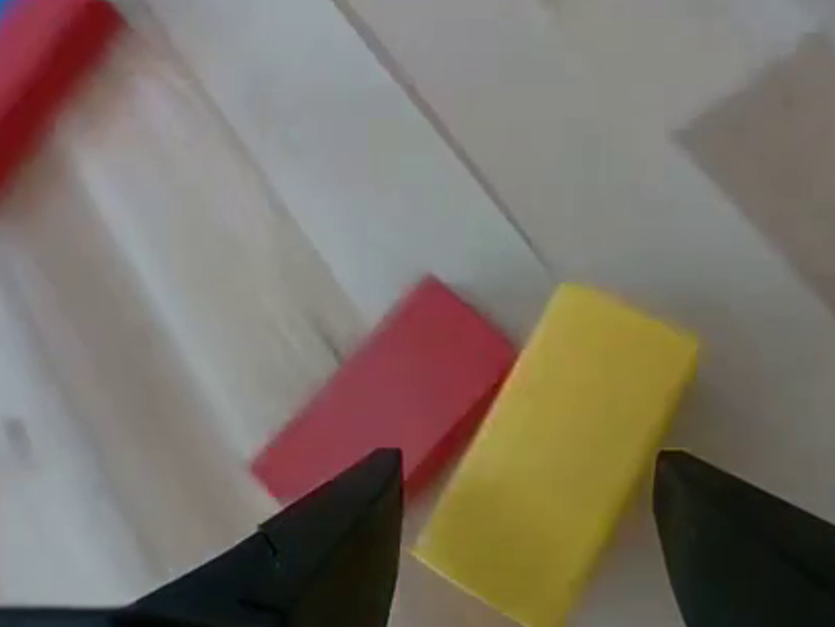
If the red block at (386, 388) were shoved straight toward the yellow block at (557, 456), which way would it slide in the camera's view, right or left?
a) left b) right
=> b
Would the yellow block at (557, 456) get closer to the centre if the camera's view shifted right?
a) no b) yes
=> b
